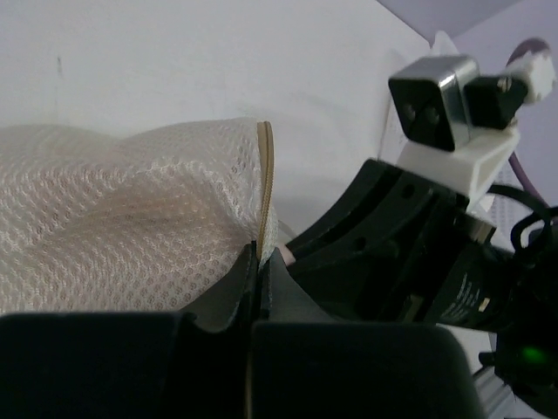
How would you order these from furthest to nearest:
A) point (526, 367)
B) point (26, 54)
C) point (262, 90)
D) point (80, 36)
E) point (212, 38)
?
point (262, 90), point (212, 38), point (80, 36), point (26, 54), point (526, 367)

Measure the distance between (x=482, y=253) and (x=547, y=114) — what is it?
0.657 meters

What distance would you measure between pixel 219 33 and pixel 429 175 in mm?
287

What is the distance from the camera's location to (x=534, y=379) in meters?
0.207

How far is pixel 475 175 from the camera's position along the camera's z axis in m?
0.163

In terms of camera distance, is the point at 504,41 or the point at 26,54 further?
the point at 504,41

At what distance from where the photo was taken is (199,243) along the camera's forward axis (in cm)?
15.1

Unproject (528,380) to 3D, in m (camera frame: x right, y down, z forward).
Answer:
(0.156, 0.104, 0.210)

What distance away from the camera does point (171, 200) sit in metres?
0.151

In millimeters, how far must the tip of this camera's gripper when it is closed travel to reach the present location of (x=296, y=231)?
231

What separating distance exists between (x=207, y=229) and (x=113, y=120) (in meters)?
0.178

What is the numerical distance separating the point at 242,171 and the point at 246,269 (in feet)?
0.169

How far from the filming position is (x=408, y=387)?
30 millimetres

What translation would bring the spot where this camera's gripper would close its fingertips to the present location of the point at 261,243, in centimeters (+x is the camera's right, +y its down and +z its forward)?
(0.0, -0.5, -1.8)

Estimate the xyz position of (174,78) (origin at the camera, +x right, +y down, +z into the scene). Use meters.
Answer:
(-0.096, -0.124, 0.316)

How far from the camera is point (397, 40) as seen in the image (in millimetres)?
662

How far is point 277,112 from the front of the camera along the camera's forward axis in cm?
39.8

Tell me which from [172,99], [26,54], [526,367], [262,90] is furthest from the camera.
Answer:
[262,90]

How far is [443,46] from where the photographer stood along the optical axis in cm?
52.7

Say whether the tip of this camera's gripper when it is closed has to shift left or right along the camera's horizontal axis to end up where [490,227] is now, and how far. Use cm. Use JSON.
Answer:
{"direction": "right", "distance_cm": 9.9}

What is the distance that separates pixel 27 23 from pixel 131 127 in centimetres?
9.7

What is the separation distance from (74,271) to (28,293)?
2.5cm

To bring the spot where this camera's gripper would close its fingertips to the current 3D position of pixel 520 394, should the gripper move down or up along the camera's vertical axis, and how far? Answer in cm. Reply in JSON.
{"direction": "down", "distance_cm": 10.1}

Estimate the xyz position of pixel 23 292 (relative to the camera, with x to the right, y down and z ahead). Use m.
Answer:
(-0.119, 0.038, 0.158)

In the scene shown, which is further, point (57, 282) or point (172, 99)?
point (172, 99)

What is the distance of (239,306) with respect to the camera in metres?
0.082
